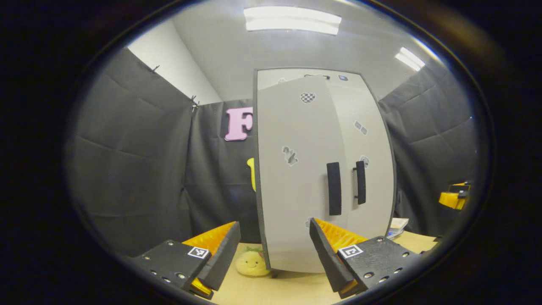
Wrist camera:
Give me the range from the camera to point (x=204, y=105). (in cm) It's 112.1 cm away.
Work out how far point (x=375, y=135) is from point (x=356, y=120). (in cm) 9.7 cm
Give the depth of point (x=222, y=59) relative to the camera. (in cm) The camera is 163.9 cm from point (x=222, y=59).
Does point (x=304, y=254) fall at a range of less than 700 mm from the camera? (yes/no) yes
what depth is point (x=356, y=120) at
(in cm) Approximately 40.1 cm.
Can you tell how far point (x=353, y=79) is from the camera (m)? 0.461 m from the camera.
